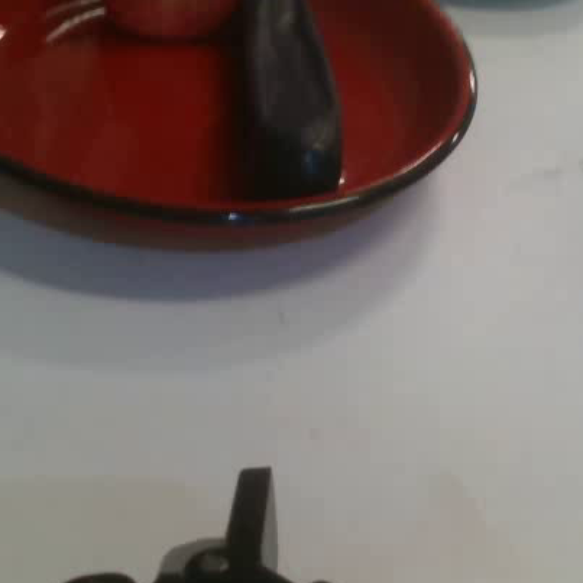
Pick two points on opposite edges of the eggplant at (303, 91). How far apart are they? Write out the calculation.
True span ≈ 3.6 cm
Edge pixels: (249, 94), (336, 90)
Apparent span = √((336 − 249)² + (94 − 90)²) = 87 px
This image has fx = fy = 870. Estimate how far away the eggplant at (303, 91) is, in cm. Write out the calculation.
Depth = focal length × true span / apparent span = 870 × 3.6 / 87 = 36.0 cm
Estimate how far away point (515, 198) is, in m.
0.389
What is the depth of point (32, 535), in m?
0.246
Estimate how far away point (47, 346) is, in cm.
29.1
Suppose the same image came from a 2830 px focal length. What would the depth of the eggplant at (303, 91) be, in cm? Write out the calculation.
Depth = focal length × true span / apparent span = 2830 × 3.6 / 87 = 117.1 cm
